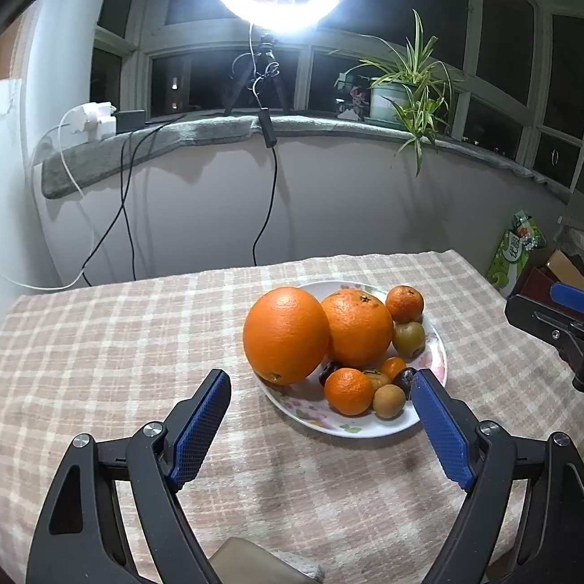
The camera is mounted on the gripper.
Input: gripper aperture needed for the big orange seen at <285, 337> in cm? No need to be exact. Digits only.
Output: 7
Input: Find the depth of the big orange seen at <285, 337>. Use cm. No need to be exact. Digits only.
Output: 18
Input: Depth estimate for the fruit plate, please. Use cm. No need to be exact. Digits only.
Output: 20
